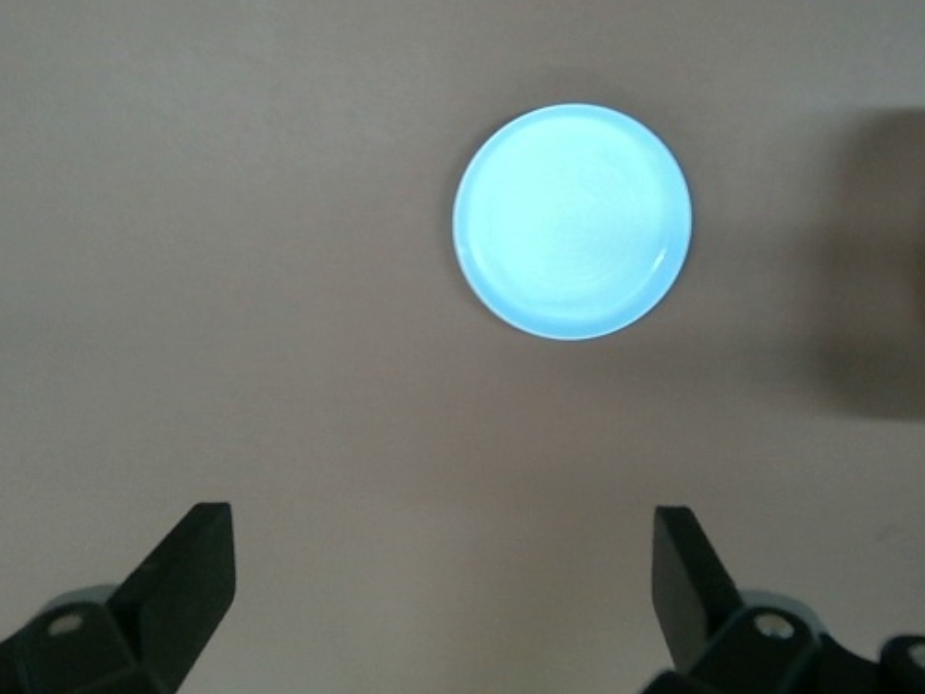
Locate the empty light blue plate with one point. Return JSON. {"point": [574, 221]}
